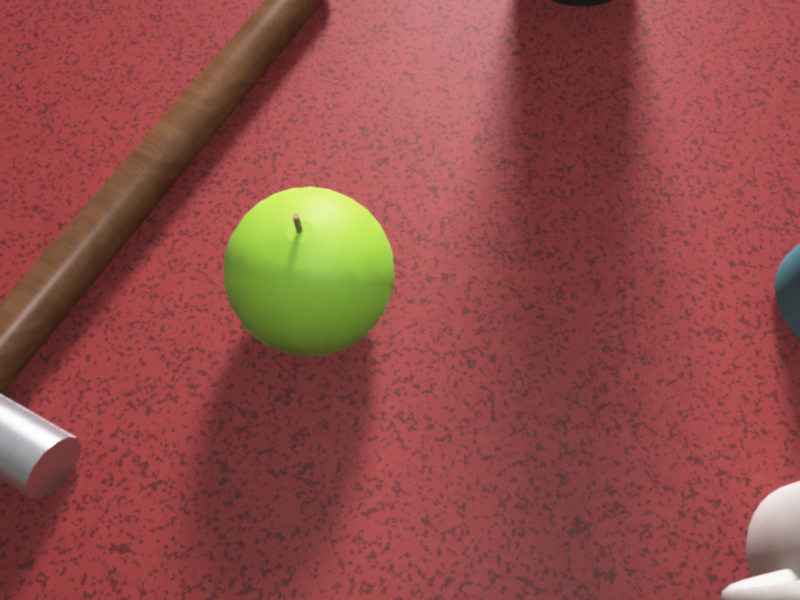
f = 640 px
### How far does the spot at (x=258, y=308) lie from the point of view of this shot? A rough figure will do.
It's 24 centimetres away.

### farther from camera: the spot at (x=279, y=290) or the spot at (x=609, y=103)?
It would be the spot at (x=609, y=103).

### Is the separation between the spot at (x=357, y=253) and the camera under 40 centimetres? Answer yes or no.
Yes

